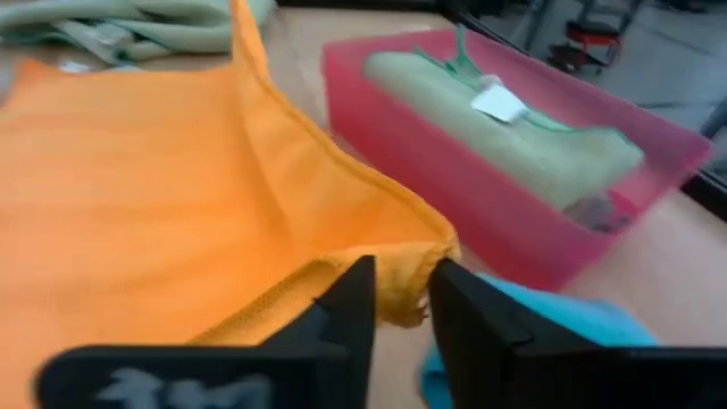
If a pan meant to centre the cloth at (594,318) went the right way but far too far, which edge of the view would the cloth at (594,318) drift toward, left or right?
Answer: left
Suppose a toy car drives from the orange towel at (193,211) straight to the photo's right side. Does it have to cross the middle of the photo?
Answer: yes
